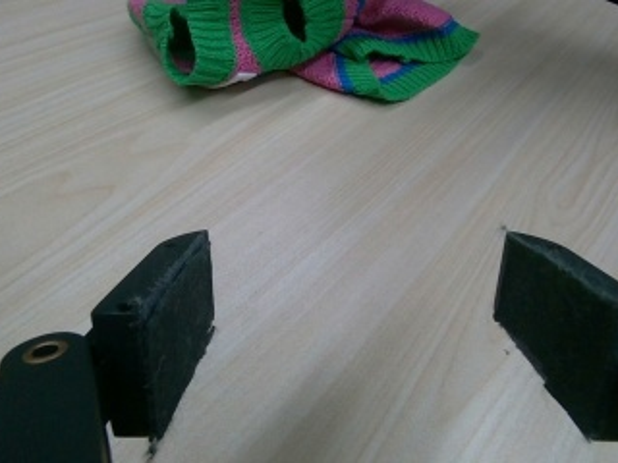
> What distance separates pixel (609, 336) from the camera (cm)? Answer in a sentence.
Pixel (609, 336) sits 6.9 cm from the camera.
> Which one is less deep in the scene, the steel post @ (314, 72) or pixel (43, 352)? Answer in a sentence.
I can't tell, because I don't see any steel post.
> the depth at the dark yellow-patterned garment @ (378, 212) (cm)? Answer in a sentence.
This photo doesn't show any dark yellow-patterned garment.
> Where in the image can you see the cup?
No cup in view, so I can't say.
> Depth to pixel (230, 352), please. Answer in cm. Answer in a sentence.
The camera sees pixel (230, 352) at a depth of 15.1 cm.
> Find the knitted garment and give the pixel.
(296, 43)
